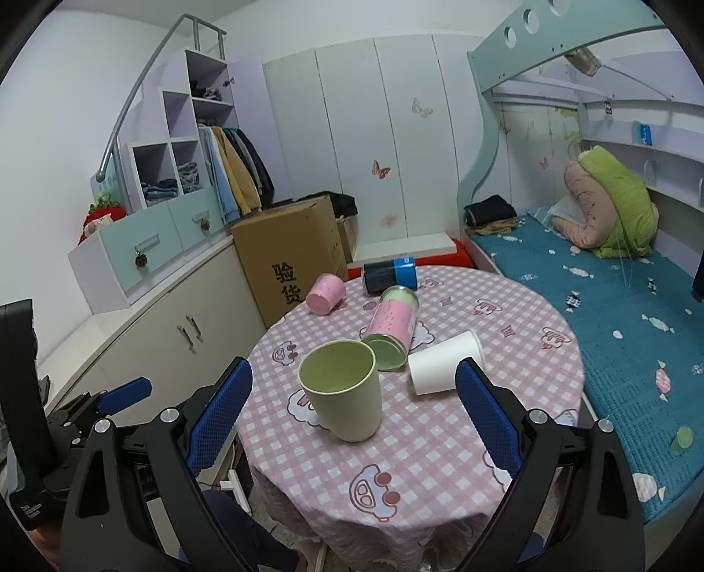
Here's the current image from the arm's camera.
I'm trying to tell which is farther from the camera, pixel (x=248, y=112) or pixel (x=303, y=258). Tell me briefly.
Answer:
pixel (x=248, y=112)
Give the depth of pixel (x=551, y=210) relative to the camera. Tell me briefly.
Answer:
About 1.32 metres from the camera.
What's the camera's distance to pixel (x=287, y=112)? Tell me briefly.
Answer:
1.51 metres from the camera.
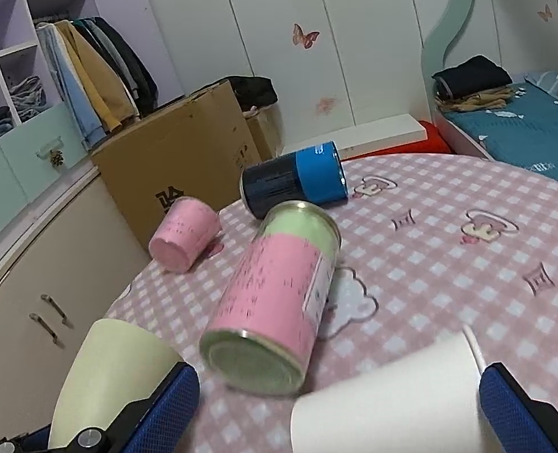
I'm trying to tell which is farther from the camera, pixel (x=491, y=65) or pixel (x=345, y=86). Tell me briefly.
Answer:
pixel (x=345, y=86)
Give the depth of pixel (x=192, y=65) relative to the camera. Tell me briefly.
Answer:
About 1.53 metres from the camera.
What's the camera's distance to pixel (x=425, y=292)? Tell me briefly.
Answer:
0.24 metres from the camera.
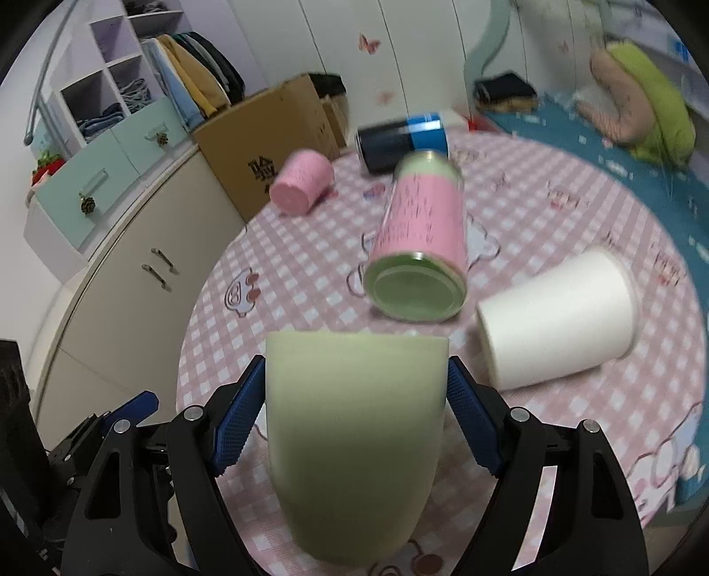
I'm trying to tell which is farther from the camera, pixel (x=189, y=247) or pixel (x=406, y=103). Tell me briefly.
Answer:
pixel (x=406, y=103)
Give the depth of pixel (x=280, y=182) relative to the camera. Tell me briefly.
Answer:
About 0.30 metres from the camera.
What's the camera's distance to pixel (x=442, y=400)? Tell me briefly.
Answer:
0.10 metres from the camera.
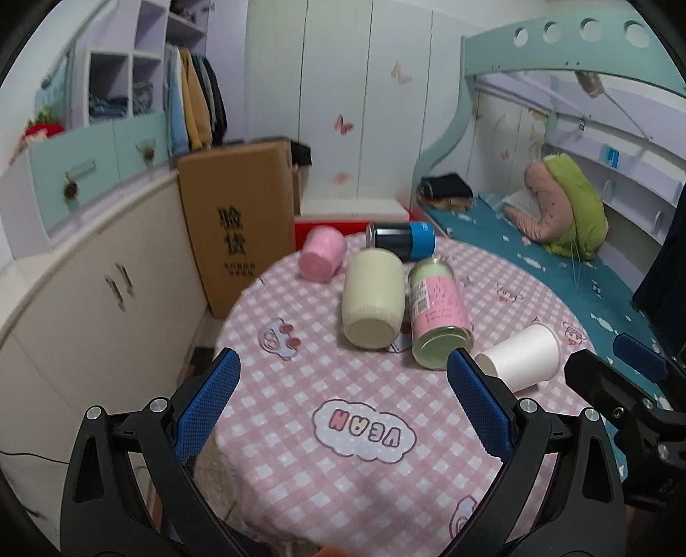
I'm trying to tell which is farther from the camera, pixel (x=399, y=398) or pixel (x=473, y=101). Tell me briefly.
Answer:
pixel (x=473, y=101)
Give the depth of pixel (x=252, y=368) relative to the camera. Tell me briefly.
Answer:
About 0.27 metres from the camera.
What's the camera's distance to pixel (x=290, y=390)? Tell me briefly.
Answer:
0.25 metres from the camera.
